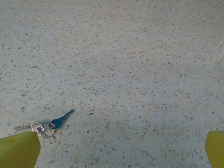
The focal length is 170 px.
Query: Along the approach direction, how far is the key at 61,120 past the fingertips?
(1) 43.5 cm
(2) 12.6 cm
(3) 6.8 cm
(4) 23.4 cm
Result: 3
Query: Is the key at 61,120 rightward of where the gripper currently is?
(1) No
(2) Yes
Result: 1
